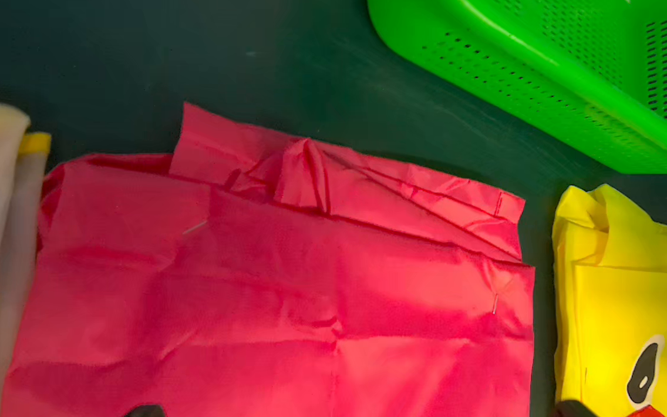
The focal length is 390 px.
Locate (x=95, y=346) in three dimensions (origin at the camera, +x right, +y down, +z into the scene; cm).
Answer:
(-9.4, 5.0, 17.1)

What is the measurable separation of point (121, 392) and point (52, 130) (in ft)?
0.369

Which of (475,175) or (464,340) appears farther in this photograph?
(475,175)

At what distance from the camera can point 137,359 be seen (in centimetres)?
17.4

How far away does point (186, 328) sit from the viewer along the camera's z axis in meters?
0.179

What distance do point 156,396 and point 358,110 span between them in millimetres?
170

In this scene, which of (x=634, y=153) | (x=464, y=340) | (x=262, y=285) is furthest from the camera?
(x=634, y=153)

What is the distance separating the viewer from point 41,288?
6.56 inches

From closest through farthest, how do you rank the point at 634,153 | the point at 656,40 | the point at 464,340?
the point at 464,340 < the point at 634,153 < the point at 656,40

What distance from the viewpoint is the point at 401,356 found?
8.29 inches

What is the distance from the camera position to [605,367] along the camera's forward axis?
297 millimetres

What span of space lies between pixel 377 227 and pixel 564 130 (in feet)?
0.549

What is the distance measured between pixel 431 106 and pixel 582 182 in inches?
6.41

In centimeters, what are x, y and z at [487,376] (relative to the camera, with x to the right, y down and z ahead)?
(9.1, 9.1, 23.3)

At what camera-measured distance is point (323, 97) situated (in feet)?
0.777

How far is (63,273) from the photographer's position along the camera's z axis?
0.169 metres

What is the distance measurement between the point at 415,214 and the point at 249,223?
9.5cm

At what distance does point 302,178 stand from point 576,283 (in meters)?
0.224

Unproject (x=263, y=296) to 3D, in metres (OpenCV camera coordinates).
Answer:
(-0.031, 0.037, 0.189)

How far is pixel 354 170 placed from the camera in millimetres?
222

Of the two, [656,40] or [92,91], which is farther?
[656,40]

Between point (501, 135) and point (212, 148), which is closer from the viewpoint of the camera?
point (212, 148)

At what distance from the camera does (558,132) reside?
0.280 metres
